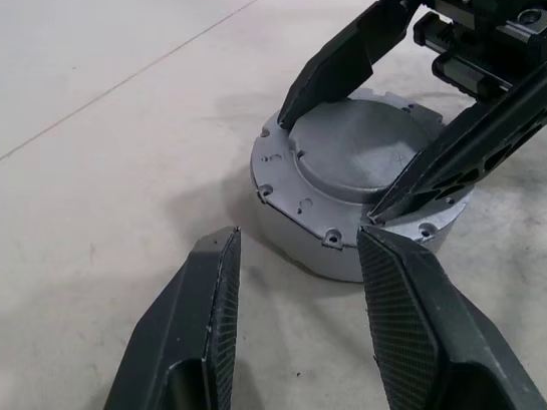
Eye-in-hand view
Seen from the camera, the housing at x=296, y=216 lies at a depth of 14.5 cm.
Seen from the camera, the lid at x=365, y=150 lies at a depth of 15.9 cm.
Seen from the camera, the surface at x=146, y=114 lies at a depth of 26.1 cm.
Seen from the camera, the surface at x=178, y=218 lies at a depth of 19.3 cm.
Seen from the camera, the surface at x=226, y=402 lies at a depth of 7.4 cm.
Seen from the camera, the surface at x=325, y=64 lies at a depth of 17.2 cm.
